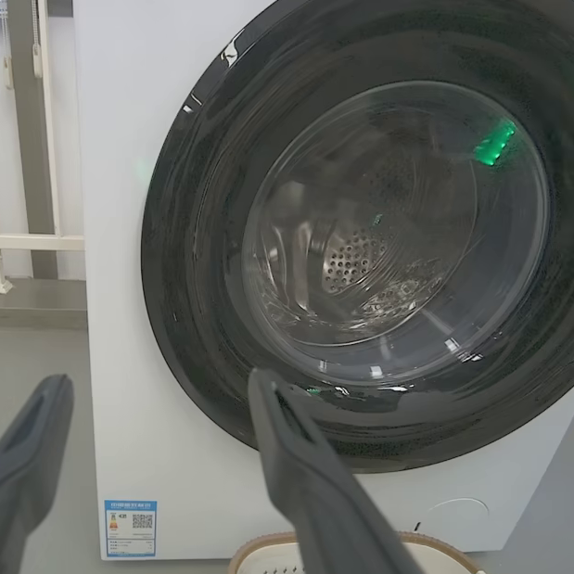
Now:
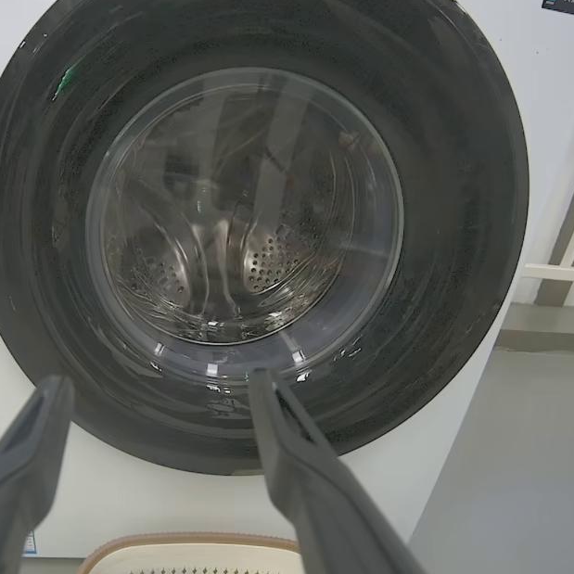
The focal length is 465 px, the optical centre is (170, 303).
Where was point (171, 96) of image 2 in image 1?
[338, 109]
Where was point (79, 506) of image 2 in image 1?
[201, 511]
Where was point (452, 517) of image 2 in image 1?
[535, 506]
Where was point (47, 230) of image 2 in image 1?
[210, 241]
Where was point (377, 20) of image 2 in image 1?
[551, 37]
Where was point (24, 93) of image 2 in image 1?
[211, 109]
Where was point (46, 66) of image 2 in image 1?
[236, 82]
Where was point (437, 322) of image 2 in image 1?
out of view
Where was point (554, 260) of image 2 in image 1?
out of view
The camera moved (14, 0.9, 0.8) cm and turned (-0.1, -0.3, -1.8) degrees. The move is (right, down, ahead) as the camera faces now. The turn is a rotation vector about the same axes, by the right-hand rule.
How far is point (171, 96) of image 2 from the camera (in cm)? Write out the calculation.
In image 1: (338, 109)
Lens distortion: small
Corrected for the turn = (338, 109) rotated by (0.1, 0.3, 1.8) degrees = (347, 113)
Parallax in x = 347 - 171 = 176 px
Pixels from centre = 347 - 170 = 177 px
Depth = (focal length · move right - pixels from centre · move ahead) / parallax = (465 · 14 - 177 · 0.8) / 176 = (6510 - 141.6) / 176 = 6368.4 / 176 = 36.2 cm
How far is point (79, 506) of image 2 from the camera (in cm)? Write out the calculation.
In image 1: (201, 511)
Lens distortion: small
Corrected for the turn = (201, 511) rotated by (0.1, 0.3, 1.8) degrees = (197, 511)
Parallax in x = 197 - 79 = 118 px
Pixels from centre = 197 - 170 = 27 px
Depth = (focal length · move right - pixels from centre · move ahead) / parallax = (465 · 14 - 27 · 0.8) / 118 = (6510 - 21.6) / 118 = 6488.4 / 118 = 55.0 cm
